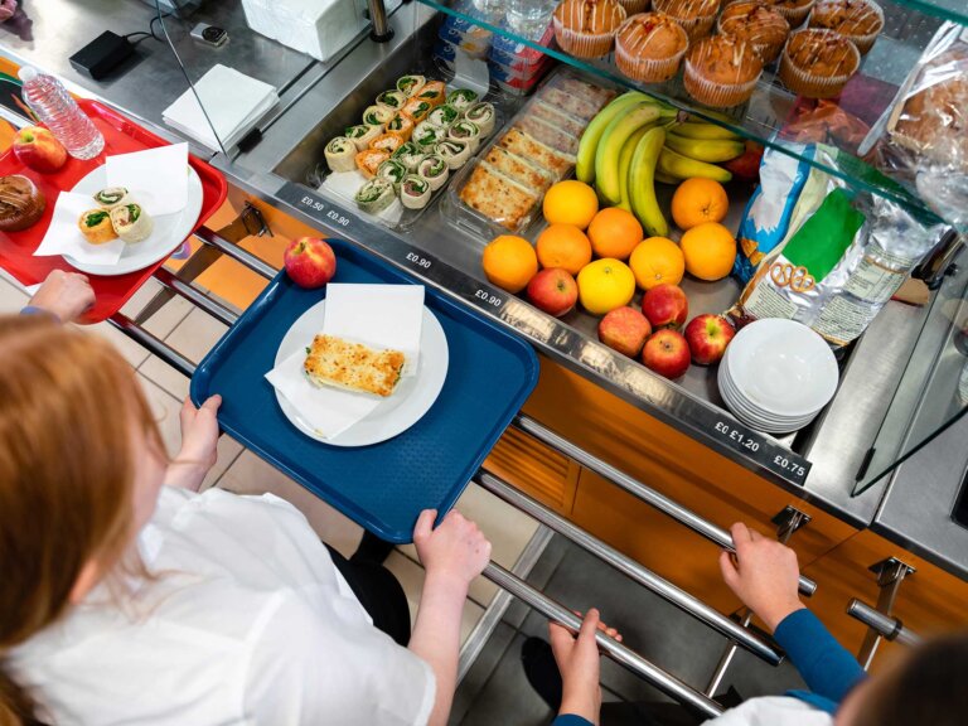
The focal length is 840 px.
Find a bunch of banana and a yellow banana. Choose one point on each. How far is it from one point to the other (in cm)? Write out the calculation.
Bunch of banana: at (649, 154), depth: about 124.4 cm
Yellow banana: at (647, 183), depth: about 124.0 cm
Offset in the image plane: about 4.4 cm
Depth offset = 124.4 - 124.0 = 0.4 cm
Distance = sqrt(offset in the image plane^2 + depth offset^2) = sqrt(4.4^2 + 0.4^2) = 4.4 cm
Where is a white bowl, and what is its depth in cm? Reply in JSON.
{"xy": [782, 368], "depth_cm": 106.4}
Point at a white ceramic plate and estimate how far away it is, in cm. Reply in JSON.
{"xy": [390, 407], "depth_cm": 108.6}
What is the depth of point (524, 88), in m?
1.379
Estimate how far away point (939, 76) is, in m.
0.877
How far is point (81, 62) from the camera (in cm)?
136.5
